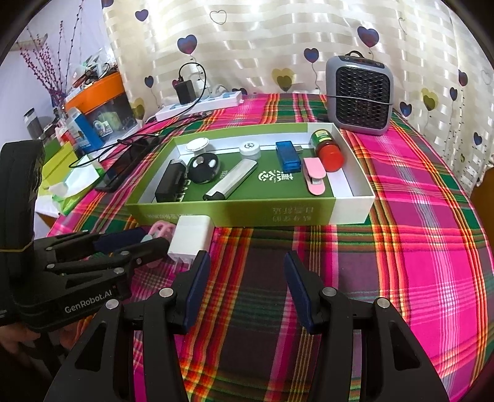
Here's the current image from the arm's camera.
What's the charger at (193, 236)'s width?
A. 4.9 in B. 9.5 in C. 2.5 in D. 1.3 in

D. 1.3 in

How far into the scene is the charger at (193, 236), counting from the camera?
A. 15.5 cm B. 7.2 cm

A. 15.5 cm

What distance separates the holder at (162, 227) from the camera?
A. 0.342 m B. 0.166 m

B. 0.166 m

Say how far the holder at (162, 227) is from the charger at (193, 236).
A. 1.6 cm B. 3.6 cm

B. 3.6 cm

